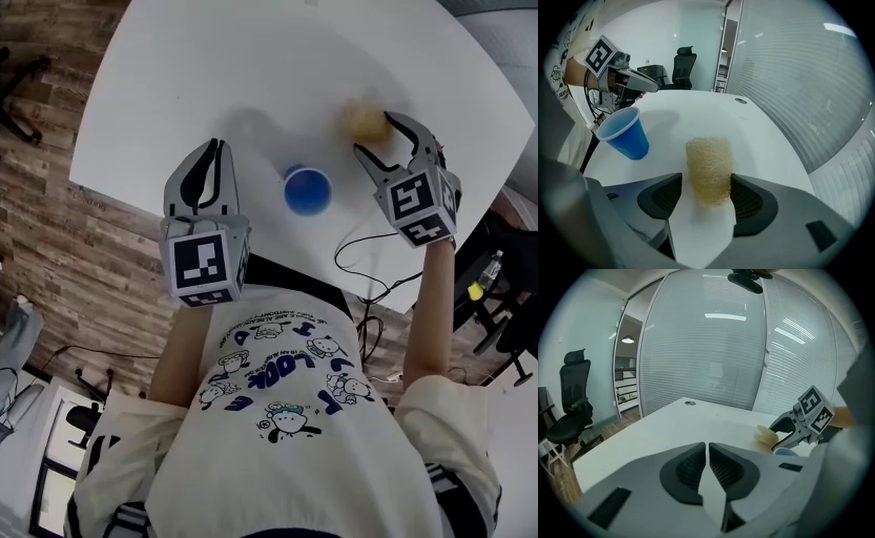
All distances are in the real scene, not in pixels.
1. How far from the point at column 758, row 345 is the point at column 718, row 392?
415mm
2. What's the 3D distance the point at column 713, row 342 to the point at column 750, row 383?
369mm
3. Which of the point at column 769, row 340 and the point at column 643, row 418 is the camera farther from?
the point at column 769, row 340
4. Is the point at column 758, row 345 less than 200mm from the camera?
no
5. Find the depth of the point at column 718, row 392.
542mm
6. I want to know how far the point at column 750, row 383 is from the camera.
474mm
